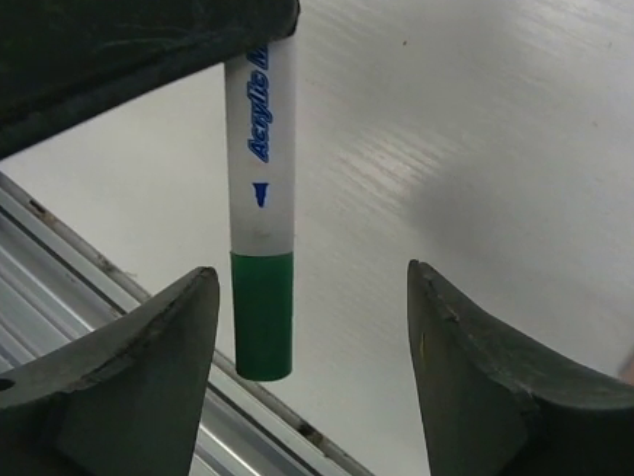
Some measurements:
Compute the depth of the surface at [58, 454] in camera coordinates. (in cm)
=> ~6.7 centimeters
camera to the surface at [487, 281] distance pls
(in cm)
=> ~19.2 centimeters
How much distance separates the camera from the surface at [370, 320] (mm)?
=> ~218 millimeters
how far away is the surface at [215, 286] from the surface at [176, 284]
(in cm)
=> ~2.4 centimeters
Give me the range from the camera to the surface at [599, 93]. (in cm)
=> ~16.2 centimeters
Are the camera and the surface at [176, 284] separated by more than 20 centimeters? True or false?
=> false
